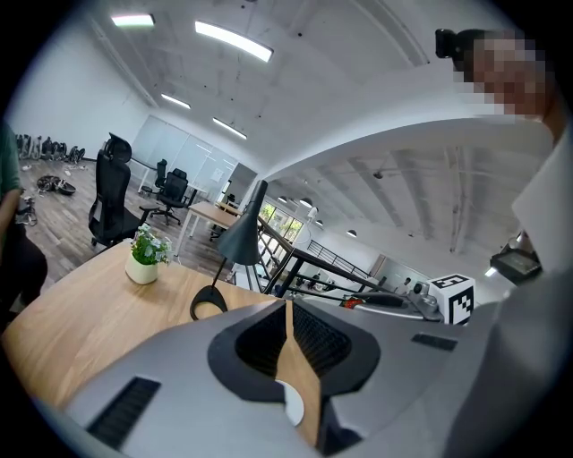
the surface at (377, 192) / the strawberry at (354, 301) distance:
4.35 m.
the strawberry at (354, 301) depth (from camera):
0.18 m.
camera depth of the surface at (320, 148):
1.63 m.
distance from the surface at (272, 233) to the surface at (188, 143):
4.83 m.
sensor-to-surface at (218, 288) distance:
0.57 m.
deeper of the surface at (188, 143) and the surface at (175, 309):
The surface at (188, 143).
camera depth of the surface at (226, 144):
4.15 m.
